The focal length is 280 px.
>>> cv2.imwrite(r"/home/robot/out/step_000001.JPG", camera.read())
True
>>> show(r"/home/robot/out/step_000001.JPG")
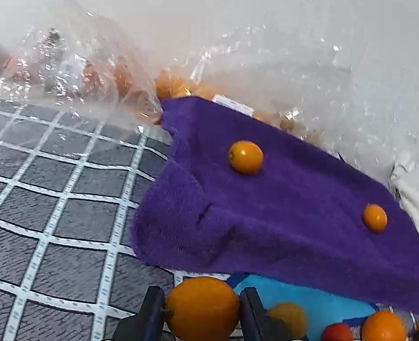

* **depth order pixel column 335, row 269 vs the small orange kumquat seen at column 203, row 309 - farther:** pixel column 335, row 269
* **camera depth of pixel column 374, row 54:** 43.8 cm
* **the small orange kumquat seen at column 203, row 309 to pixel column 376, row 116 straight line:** 48.6 cm
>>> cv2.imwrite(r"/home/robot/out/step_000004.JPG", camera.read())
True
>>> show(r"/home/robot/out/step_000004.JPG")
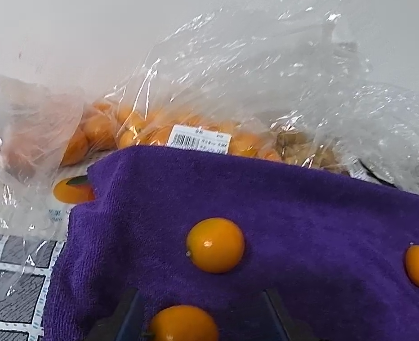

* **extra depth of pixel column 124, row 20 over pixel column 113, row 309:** 17.5 cm
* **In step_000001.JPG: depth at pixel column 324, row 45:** 43.1 cm
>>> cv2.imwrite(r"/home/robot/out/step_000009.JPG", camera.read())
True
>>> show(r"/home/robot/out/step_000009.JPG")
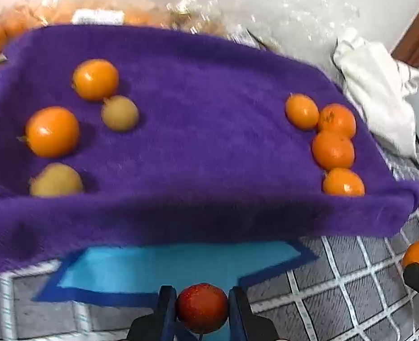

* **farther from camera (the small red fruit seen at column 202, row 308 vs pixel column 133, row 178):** pixel column 133, row 178
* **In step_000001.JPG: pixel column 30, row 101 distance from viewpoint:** 22.4 cm
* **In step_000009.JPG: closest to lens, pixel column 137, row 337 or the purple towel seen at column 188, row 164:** pixel column 137, row 337
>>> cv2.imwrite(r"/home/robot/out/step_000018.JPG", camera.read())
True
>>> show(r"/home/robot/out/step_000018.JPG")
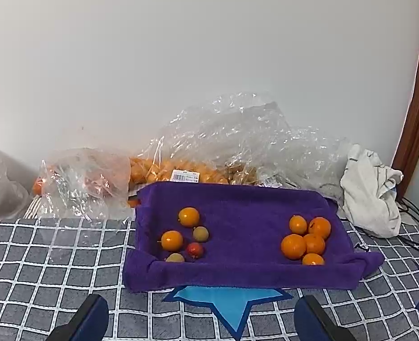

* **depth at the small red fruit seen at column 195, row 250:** 38.7 cm
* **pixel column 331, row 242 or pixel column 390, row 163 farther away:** pixel column 390, row 163
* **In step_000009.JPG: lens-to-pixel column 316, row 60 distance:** 40.9 cm
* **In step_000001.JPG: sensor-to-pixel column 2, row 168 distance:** 16.5 cm
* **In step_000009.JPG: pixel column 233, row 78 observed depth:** 28.6 cm
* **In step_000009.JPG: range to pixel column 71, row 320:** 10.6 cm
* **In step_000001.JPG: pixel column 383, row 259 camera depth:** 26.1 cm
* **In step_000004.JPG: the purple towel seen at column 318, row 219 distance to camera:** 22.9 cm
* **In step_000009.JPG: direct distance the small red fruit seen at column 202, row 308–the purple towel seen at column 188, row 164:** 10.6 cm
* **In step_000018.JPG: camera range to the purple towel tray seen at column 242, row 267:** 34.5 cm
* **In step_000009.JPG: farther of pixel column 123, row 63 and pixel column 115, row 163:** pixel column 123, row 63
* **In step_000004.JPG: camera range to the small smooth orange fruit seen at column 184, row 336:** 9.8 cm
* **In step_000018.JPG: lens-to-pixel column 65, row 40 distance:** 49.9 cm
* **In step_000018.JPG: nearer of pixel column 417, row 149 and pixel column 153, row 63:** pixel column 153, row 63
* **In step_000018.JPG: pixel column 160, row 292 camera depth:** 33.9 cm
